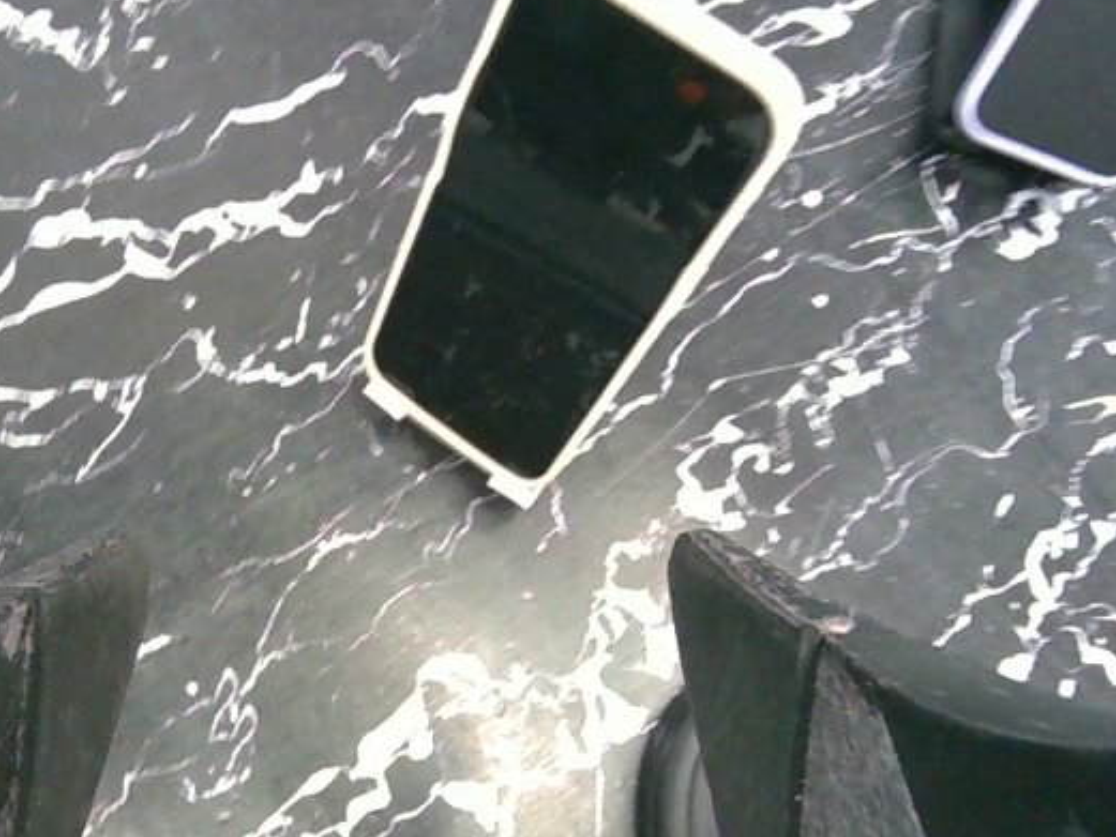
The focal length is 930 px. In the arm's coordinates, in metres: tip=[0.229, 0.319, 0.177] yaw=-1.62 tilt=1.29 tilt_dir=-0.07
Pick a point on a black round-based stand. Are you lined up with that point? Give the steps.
Black round-based stand: pixel (675, 818)
Where the gripper would land if lowered vertically: (380, 697)
Offset right in the image ≈ 0.089 m
Offset up in the image ≈ -0.038 m
Image right, in the arm's axes = (cos(yaw), sin(yaw)) = (cos(-1.62), sin(-1.62)) = (-0.049, -0.999)
Image up, in the arm's axes = (-sin(yaw), cos(yaw)) = (0.999, -0.049)
Move = offset right × image right + offset up × image up = 0.089 × (-0.049, -0.999) + (-0.038) × (0.999, -0.049) = (-0.042, -0.087) m
New position = tip + move = (0.229, 0.319) + (-0.042, -0.087) = (0.187, 0.232) m
Length of the move = √((-0.042)² + (-0.087)²) = 0.097 m
Lined up (within 0.02 m)? 0.097 ≥ 0.02, so no
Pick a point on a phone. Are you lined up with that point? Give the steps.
Phone: pixel (624, 112)
Where the gripper would land if lowered vertically: (380, 697)
Offset right in the image ≈ 0.050 m
Offset up in the image ≈ 0.111 m
Image right, in the arm's axes = (cos(yaw), sin(yaw)) = (cos(-1.62), sin(-1.62)) = (-0.049, -0.999)
Image up, in the arm's axes = (-sin(yaw), cos(yaw)) = (0.999, -0.049)
Move = offset right × image right + offset up × image up = 0.050 × (-0.049, -0.999) + 0.111 × (0.999, -0.049) = (0.108, -0.055) m
New position = tip + move = (0.229, 0.319) + (0.108, -0.055) = (0.337, 0.264) m
Length of the move = √(0.108² + (-0.055)²) = 0.121 m
Lined up (within 0.02 m)? 0.121 ≥ 0.02, so no
